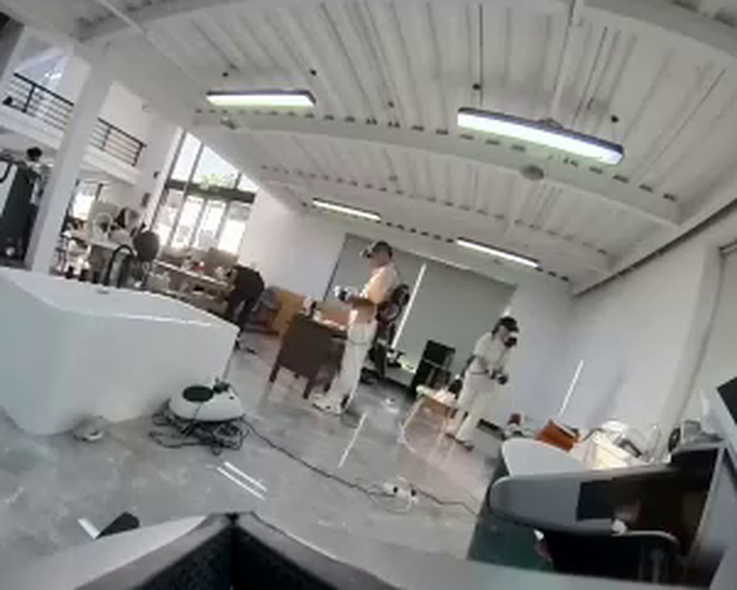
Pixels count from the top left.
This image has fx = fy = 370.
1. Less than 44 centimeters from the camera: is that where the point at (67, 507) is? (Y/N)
N
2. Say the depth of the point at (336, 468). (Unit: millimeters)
2160 millimeters
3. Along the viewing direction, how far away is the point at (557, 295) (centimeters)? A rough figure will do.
596 centimeters
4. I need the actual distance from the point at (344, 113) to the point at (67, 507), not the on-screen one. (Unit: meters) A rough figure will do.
4.08 meters
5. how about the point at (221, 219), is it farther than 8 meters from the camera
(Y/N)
N
